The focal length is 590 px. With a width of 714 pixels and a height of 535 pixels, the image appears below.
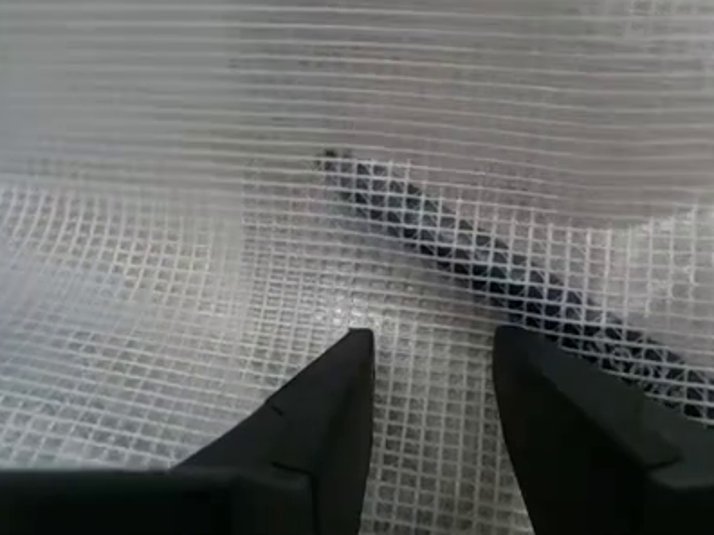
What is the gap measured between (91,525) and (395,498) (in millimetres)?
77

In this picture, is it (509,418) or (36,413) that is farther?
(36,413)

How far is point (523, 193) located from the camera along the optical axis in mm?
114

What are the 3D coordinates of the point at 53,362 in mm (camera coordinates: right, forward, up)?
(-61, 121, -19)

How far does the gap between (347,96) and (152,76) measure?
4.3cm

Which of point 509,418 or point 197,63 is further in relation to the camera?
point 197,63

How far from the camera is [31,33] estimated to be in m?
0.130

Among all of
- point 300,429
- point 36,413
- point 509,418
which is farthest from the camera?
point 36,413

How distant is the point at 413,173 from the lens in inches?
4.66

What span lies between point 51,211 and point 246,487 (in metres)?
0.115

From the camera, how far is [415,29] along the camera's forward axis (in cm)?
11.4

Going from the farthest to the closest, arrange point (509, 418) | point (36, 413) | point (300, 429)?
point (36, 413)
point (509, 418)
point (300, 429)

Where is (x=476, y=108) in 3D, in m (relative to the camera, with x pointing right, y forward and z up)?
(0.024, 0.115, 0.032)

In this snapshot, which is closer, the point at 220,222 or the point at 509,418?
the point at 509,418

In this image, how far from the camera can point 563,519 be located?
76mm

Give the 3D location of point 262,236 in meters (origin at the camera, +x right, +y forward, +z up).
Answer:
(-0.020, 0.123, 0.006)

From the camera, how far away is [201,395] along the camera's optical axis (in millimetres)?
115

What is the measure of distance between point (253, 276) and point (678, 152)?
0.288 ft

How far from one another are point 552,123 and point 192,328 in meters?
0.083

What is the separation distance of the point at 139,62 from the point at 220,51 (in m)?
0.019

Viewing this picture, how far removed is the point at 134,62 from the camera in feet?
0.417

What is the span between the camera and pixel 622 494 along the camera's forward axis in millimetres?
61

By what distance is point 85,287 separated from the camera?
0.413ft
